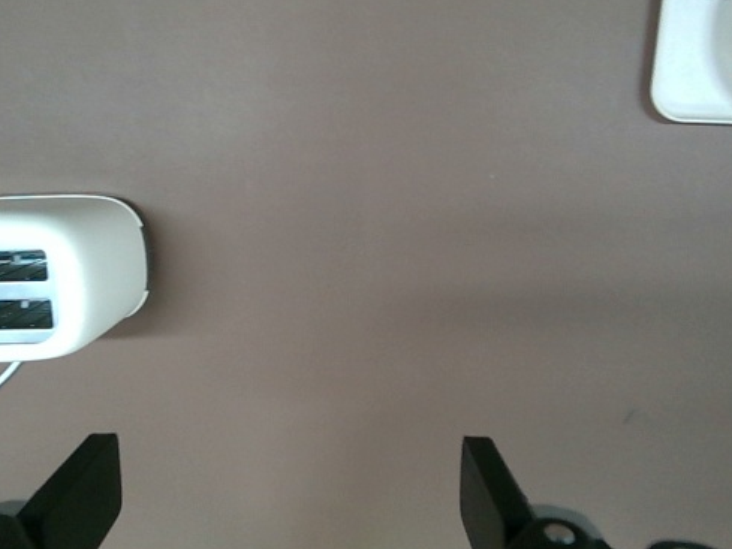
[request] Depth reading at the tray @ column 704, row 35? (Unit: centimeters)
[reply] 59.5
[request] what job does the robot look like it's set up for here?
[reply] maybe something with the toaster, not clear yet
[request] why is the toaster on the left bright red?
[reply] it isn't red, it's white
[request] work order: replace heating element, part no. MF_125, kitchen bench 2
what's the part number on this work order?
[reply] the part number is MF_125.
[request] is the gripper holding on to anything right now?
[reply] no, it's empty
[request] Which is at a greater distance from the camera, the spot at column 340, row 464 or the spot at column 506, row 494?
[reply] spot at column 340, row 464
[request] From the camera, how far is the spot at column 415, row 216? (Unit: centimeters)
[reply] 62.3
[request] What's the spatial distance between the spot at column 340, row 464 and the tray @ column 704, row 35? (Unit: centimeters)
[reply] 59.8
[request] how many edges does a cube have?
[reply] twelve
